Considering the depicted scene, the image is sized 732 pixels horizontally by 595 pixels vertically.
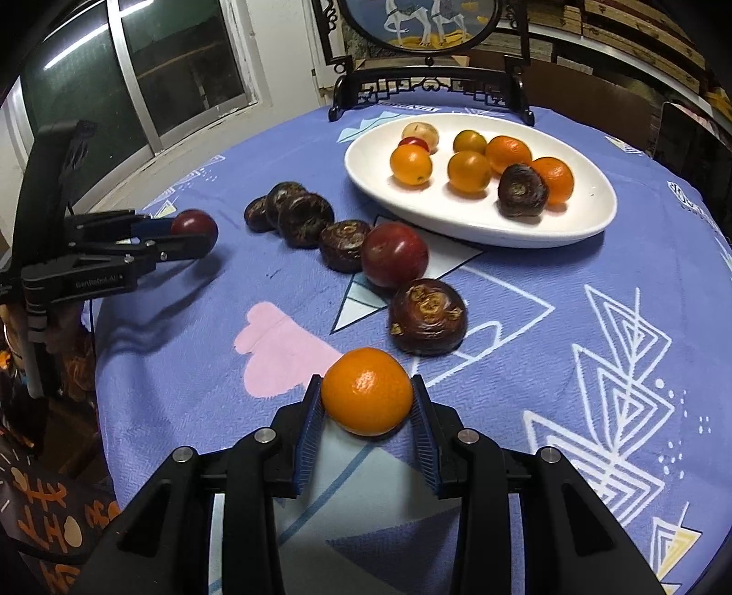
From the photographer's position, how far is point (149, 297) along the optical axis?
0.197 meters

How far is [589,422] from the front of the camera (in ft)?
0.323

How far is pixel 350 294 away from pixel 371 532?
12.8 centimetres

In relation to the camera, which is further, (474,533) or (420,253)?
(420,253)

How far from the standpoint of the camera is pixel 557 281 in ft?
0.497

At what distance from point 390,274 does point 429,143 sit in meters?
0.191

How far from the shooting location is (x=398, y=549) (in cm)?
8.2

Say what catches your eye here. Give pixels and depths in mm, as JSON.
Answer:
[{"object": "small orange", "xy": [367, 391], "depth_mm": 98}]

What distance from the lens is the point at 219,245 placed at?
226 millimetres

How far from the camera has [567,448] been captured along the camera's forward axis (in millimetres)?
94

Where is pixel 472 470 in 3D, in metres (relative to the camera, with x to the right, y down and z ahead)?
(0.028, 0.042, 0.063)

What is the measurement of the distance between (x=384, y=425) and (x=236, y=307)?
12.9cm

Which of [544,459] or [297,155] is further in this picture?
[297,155]

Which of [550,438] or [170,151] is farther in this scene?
[170,151]

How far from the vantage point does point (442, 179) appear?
0.748 feet

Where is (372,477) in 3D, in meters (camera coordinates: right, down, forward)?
(0.002, 0.070, 0.105)

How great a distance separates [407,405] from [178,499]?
8.5 cm

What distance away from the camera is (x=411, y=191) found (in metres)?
0.219
